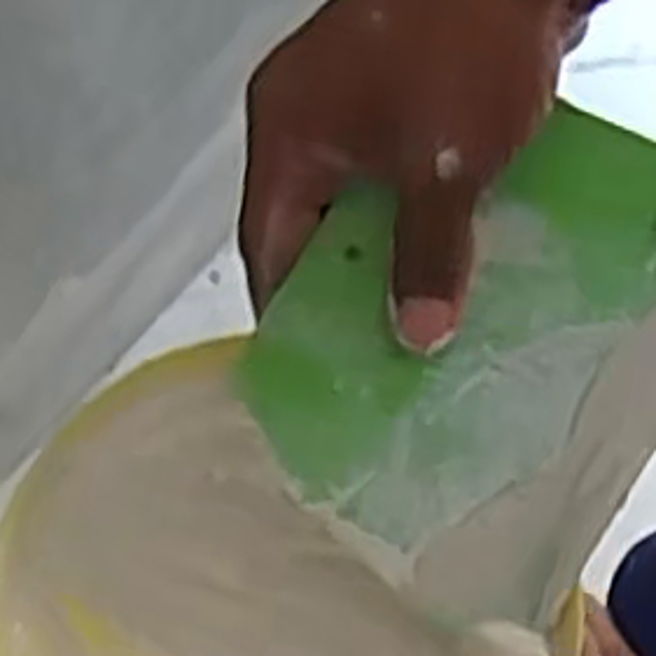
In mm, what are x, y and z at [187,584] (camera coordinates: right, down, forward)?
(-45, 82, 461)

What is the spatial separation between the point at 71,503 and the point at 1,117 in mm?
480

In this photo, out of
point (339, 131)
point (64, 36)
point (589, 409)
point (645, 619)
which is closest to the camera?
point (339, 131)

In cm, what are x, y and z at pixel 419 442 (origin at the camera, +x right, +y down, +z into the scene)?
(2.8, 3.5, 44.2)

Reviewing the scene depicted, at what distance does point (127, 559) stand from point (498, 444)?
0.407 feet

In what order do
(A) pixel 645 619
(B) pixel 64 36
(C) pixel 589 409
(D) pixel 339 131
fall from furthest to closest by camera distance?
1. (A) pixel 645 619
2. (B) pixel 64 36
3. (C) pixel 589 409
4. (D) pixel 339 131

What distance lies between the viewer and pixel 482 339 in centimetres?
44.3

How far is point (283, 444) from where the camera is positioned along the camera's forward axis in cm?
43.9

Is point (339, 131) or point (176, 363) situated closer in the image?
point (339, 131)

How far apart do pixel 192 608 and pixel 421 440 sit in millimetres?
91

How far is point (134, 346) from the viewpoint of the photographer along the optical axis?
4.616ft

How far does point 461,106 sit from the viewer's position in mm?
401

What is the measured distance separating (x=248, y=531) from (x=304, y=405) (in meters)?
0.05

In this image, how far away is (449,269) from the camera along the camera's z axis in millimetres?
427

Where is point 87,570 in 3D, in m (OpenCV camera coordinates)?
(-0.077, 0.077, 0.462)

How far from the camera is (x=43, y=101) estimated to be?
93.0 cm

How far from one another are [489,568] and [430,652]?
33 mm

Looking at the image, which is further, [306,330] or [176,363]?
[176,363]

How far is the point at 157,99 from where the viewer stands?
1.09m

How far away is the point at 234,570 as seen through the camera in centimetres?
46.3

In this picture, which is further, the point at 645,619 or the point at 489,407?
the point at 645,619

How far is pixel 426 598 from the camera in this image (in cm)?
44.5
